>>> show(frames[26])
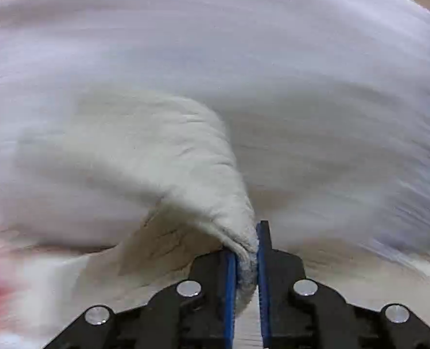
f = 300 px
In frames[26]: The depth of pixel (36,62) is 16.1 centimeters.
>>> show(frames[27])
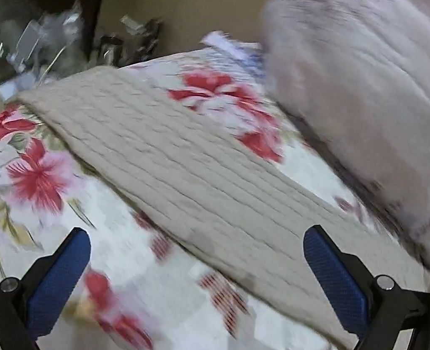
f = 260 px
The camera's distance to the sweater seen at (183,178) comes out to 18.4 centimeters.
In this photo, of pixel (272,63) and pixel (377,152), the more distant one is pixel (272,63).
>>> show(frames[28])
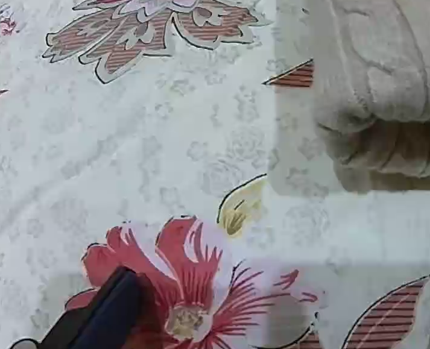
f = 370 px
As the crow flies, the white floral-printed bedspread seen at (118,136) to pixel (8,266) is 6.7 centimeters.
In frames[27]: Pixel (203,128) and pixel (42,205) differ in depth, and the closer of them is pixel (42,205).
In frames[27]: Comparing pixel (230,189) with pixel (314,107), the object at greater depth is pixel (314,107).
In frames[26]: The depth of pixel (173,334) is 6.2 centimeters.
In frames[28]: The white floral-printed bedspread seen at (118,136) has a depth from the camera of 13.4 centimeters.
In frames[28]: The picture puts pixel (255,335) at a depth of 10.0 centimeters.
